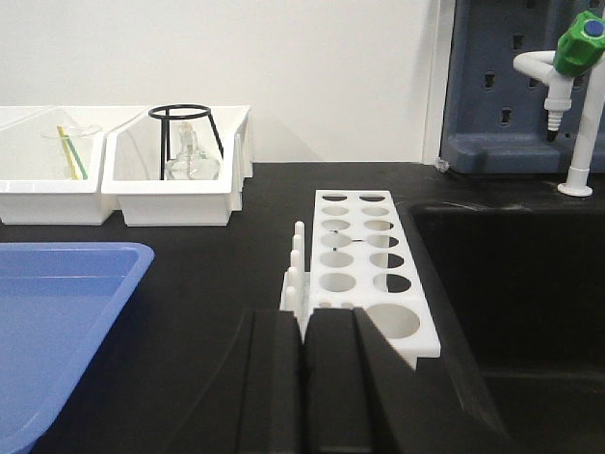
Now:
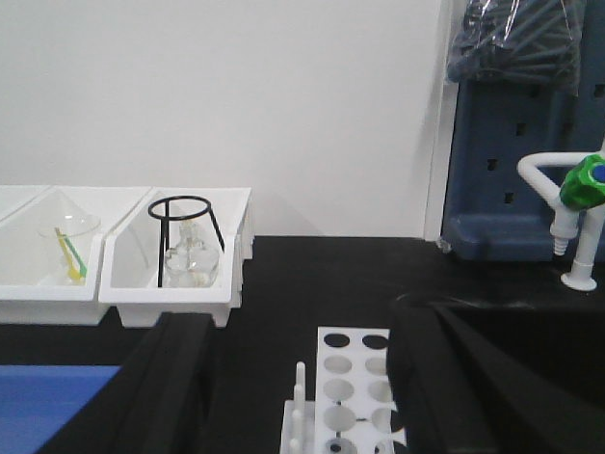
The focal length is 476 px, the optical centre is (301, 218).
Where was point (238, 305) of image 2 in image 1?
[239, 208]
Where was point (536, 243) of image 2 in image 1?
[533, 154]
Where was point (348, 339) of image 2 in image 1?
[345, 197]
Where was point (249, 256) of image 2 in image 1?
[250, 175]
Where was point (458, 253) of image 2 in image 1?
[455, 168]
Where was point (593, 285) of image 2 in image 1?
[589, 192]
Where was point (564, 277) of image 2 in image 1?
[560, 186]
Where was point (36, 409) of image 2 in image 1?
[40, 279]
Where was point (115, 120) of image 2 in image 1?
[114, 42]
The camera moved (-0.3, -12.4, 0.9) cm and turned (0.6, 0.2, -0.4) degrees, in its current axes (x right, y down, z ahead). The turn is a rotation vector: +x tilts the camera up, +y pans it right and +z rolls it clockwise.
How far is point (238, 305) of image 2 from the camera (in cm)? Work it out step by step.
In image 1: (239, 208)
Lens distortion: small
Corrected for the turn = (239, 208) rotated by (-0.6, -0.2, 0.4) degrees = (237, 213)
Shift in y = 213 - 305 = -92 px
Pixels from centre = 213 - 218 = -5 px
Depth = (focal length × move down - pixels from centre × move ahead) / shift = (476 × (-12.4) - (-5) × 0.9) / (-92) = (-5902.4 - (-4.5)) / (-92) = -5897.9 / (-92) = 64.1 cm
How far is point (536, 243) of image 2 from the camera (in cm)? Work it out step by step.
In image 1: (533, 154)
Lens distortion: small
Corrected for the turn = (533, 154) rotated by (-0.6, -0.2, 0.4) degrees = (531, 161)
Shift in y = 161 - 243 = -82 px
Pixels from centre = 161 - 218 = -57 px
Depth = (focal length × move down - pixels from centre × move ahead) / shift = (476 × (-12.4) - (-57) × 0.9) / (-82) = (-5902.4 - (-51.3)) / (-82) = -5851.1 / (-82) = 71.4 cm
